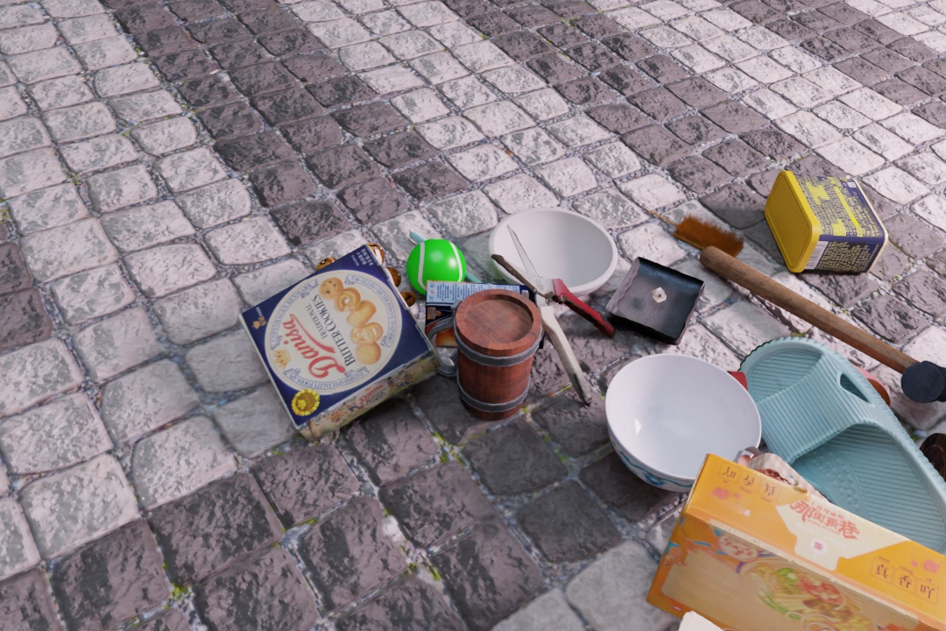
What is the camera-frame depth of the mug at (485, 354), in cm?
78.0
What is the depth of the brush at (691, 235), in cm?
103.1
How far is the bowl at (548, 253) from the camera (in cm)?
93.7
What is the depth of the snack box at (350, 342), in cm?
77.4
